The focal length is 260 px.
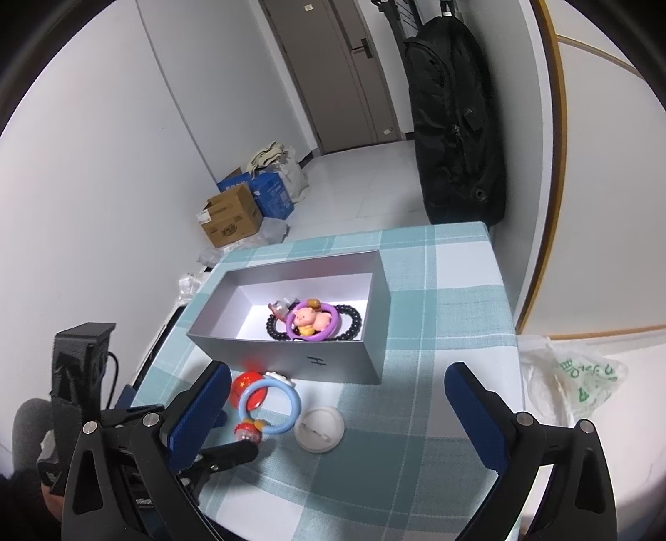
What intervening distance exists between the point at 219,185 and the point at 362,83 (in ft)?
5.293

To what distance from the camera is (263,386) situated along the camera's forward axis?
217 mm

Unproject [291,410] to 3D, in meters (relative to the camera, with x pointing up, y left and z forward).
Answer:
(-0.102, 0.040, 0.195)

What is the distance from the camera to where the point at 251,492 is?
15.0 cm

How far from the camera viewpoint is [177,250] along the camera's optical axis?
3.464 ft

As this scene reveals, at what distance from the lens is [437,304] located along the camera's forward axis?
233mm

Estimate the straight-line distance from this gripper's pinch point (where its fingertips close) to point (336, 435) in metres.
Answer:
0.085

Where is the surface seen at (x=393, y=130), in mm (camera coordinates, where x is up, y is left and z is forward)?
(1492, -519, 2051)

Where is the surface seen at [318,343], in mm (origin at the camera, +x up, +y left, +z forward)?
(-36, 14, 167)

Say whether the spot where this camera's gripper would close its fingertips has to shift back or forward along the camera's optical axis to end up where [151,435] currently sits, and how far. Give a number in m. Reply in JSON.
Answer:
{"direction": "back", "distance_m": 0.077}

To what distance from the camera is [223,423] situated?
20.3cm

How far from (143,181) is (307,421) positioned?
1.234 meters

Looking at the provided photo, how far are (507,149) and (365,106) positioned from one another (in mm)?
2167

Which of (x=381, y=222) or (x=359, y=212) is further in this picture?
(x=359, y=212)

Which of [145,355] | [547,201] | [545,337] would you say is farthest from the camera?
[145,355]

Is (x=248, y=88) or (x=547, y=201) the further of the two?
(x=248, y=88)

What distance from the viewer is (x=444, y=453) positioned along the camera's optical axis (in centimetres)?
13.9

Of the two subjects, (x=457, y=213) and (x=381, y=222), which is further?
(x=381, y=222)

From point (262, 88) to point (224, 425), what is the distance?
2293mm

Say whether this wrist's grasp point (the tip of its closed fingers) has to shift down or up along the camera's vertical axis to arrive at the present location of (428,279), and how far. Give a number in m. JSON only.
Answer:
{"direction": "up", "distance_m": 0.047}

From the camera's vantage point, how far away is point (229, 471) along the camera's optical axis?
16.7 cm

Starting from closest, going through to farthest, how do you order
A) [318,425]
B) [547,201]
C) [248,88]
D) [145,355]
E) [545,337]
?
1. [318,425]
2. [547,201]
3. [545,337]
4. [145,355]
5. [248,88]

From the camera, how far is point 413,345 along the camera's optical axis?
0.695ft

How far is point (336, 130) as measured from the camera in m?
2.185

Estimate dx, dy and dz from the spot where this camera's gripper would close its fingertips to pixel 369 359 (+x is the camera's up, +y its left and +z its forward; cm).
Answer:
(-1.1, -1.9, 4.1)

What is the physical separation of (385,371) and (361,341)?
0.211 feet

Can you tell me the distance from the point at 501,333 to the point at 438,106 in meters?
0.338
